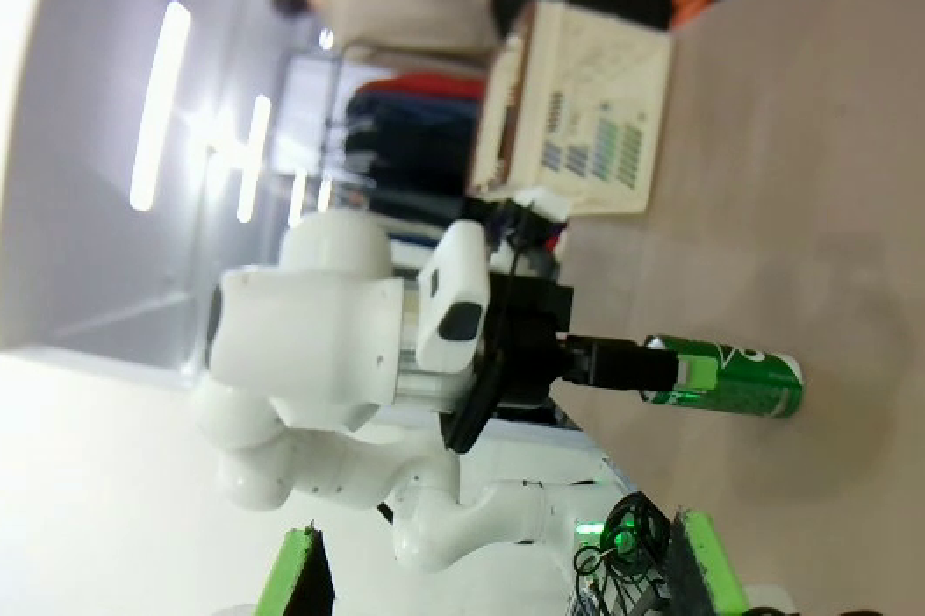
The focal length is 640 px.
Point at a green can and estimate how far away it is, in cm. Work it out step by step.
Position in the image: (724, 378)
Endpoints: (720, 410), (727, 347)
Size in the image = √((727 - 720)² + (410 - 347)²) = 63 px
True size ≈ 4.6 cm
Distance = focal length × true size / size in the image = 640 × 4.6 / 63 = 46.7 cm
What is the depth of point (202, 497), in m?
1.777
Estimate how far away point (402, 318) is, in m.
0.379
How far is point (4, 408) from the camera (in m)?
1.661
